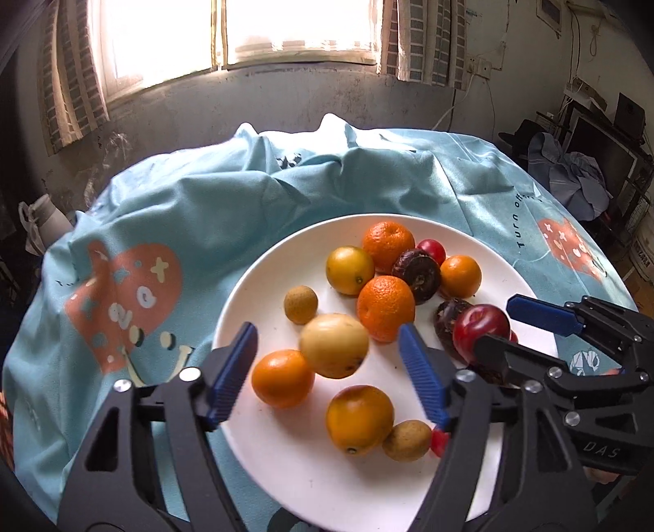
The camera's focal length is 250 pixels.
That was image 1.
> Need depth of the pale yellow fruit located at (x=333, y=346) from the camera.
109 mm or so.
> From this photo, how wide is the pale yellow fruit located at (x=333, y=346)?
The pale yellow fruit located at (x=333, y=346): about 33 mm.
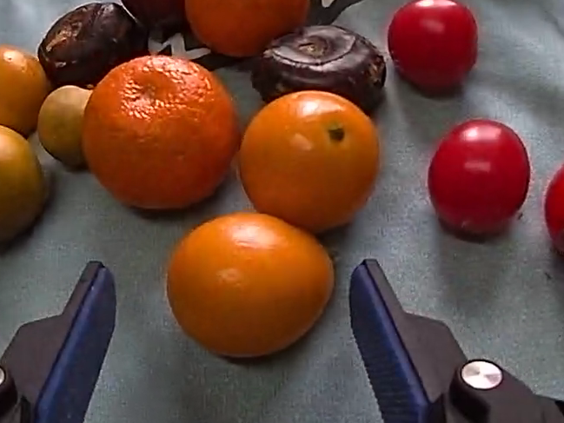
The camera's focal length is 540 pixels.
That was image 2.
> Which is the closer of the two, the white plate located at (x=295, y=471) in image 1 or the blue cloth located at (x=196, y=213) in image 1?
The nearer one is the white plate.
